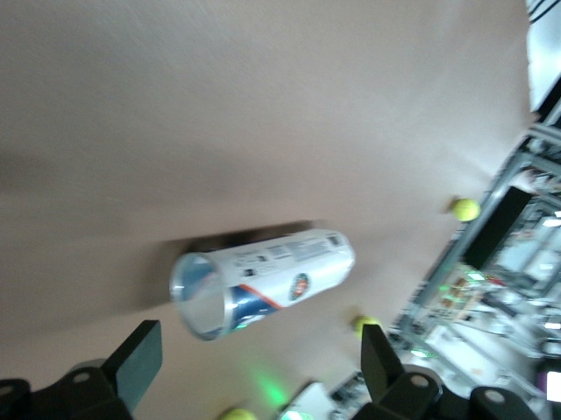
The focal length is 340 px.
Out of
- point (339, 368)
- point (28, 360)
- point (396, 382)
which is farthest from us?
point (339, 368)

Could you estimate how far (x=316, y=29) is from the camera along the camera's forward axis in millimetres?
274

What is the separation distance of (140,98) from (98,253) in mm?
115

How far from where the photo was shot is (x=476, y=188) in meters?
1.156

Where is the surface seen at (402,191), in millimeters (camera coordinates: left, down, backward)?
(-222, -42, -631)

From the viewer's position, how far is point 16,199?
18.6 cm

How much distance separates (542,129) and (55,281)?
157.4 cm

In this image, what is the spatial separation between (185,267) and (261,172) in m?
0.110

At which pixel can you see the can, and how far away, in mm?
(262, 281), 290 mm

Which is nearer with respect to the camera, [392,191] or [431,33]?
[431,33]

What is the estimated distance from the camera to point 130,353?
120 mm

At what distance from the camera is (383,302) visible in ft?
3.451

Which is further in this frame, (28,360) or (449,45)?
(449,45)

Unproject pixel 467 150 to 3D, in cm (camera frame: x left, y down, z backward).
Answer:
(-44.0, -15.2, -80.6)

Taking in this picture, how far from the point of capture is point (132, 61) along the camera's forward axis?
191 millimetres

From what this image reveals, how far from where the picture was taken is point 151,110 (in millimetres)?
214

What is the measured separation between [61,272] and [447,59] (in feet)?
1.697

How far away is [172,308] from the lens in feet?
1.096
